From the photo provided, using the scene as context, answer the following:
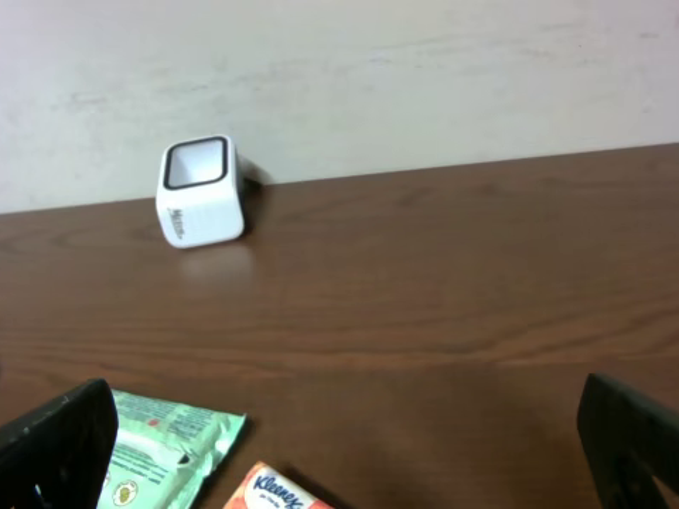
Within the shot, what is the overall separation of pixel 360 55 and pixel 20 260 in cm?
46.9

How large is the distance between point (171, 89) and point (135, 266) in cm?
23.1

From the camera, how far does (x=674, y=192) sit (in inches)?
17.43

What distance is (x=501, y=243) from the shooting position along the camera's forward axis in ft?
1.369

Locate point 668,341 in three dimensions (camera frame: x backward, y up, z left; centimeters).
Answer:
(-29.4, -5.7, -21.4)

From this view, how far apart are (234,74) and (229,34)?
0.044 m

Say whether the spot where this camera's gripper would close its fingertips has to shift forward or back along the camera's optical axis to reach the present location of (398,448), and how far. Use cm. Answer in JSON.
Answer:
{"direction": "forward", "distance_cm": 16.8}

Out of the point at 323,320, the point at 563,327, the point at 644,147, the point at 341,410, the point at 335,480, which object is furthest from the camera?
the point at 644,147

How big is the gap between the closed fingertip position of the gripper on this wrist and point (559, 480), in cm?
19.5

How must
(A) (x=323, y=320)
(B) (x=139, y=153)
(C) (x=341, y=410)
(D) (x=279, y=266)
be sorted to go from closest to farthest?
(C) (x=341, y=410) → (A) (x=323, y=320) → (D) (x=279, y=266) → (B) (x=139, y=153)

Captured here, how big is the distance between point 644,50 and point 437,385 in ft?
1.505

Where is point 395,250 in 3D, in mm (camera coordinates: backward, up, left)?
(-436, 3, -53)

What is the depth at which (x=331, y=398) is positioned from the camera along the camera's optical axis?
0.301 metres

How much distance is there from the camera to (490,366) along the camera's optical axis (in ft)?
0.989

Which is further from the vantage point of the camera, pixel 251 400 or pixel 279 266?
pixel 279 266

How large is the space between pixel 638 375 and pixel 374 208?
0.303 meters

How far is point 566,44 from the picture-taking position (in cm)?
50.1

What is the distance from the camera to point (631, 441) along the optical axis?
0.079m

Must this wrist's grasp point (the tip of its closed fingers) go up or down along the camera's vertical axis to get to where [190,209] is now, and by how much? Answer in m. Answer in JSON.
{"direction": "up", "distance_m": 0.081}

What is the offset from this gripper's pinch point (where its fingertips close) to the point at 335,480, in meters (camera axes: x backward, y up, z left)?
(-0.158, -0.090, 0.002)

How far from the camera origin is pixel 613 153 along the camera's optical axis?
1.755 feet

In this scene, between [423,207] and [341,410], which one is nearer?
[341,410]

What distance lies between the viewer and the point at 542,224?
1.421 feet

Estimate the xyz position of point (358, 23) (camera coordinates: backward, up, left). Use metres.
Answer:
(-0.509, 0.258, -0.021)

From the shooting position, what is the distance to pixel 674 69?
505mm

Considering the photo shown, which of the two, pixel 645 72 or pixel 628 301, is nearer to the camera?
pixel 628 301

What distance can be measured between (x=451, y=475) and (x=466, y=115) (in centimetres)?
42.8
